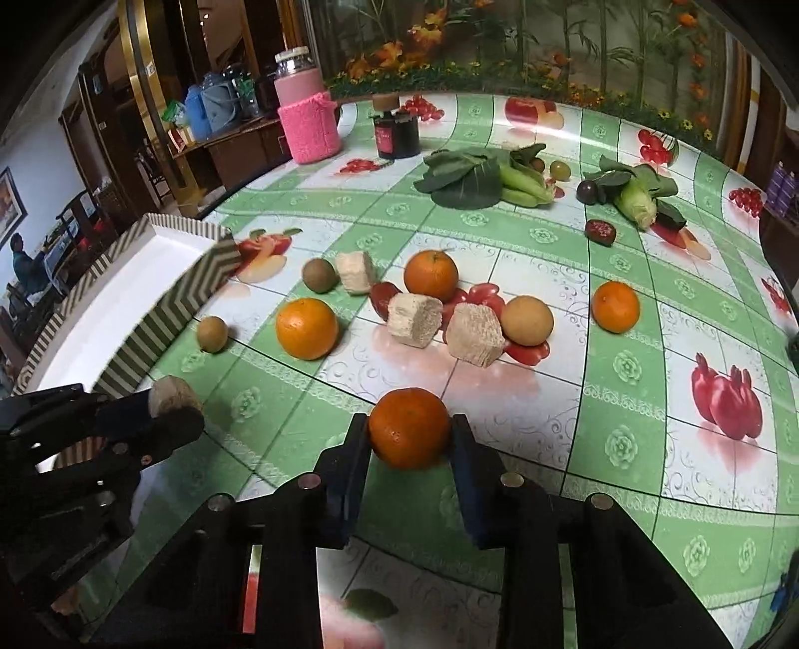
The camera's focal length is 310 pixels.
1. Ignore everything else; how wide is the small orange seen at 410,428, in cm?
About 3.1 cm across.
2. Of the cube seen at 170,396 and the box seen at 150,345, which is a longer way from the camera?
Looks like the box.
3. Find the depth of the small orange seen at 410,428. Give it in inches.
4.1 in or so.
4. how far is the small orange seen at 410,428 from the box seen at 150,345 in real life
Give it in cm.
My estimate is 20.4 cm.
